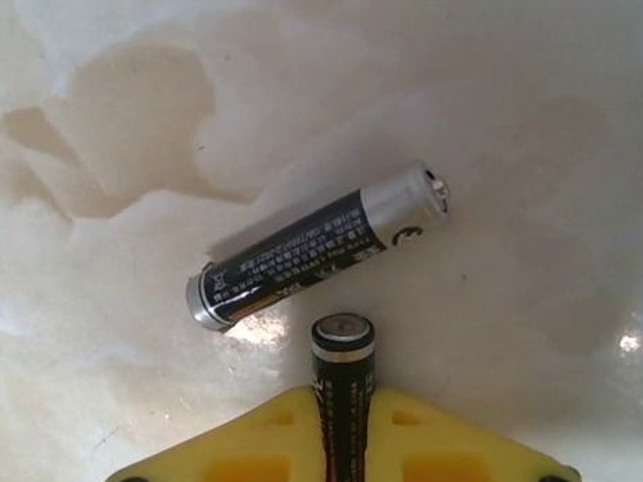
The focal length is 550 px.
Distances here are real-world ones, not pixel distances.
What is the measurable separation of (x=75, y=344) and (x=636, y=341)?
98 millimetres

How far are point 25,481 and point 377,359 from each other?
89mm

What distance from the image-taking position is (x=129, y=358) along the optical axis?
105 mm

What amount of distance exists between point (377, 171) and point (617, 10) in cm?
3.8

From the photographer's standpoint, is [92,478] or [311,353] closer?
[311,353]

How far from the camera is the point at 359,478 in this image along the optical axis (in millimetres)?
92

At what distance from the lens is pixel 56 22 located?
3.34 inches

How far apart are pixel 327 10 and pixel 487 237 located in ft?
0.13

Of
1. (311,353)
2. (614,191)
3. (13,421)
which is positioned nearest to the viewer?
(614,191)

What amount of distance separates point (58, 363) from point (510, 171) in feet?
0.30

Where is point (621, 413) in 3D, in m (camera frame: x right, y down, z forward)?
(0.047, 0.027, 0.085)

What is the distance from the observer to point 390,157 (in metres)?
0.08

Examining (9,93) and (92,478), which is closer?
(9,93)

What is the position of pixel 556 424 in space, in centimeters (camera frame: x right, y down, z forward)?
(3.8, 3.0, 8.8)

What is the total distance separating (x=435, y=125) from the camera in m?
0.08

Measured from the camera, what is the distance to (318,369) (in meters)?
0.09

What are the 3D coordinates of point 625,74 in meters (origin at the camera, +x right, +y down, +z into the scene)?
(0.039, -0.022, 0.068)

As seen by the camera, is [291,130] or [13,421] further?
[13,421]

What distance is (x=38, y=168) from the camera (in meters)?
0.10

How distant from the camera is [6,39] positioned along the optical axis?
8.8cm

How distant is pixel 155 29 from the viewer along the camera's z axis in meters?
0.08

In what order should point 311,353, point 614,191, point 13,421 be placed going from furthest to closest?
point 13,421 → point 311,353 → point 614,191

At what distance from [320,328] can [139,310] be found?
35mm
